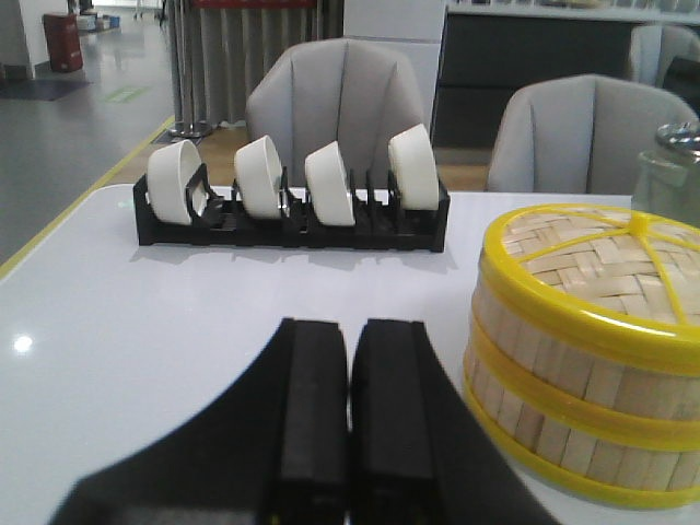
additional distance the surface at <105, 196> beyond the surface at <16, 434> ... 43.0 centimetres
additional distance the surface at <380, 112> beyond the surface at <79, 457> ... 110.2 centimetres
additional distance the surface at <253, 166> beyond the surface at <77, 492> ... 62.0 centimetres
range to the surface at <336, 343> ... 10.6 centimetres
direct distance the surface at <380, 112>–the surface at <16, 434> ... 123.9 centimetres
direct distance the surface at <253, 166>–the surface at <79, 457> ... 39.3 centimetres
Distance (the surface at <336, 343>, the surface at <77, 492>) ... 5.2 centimetres
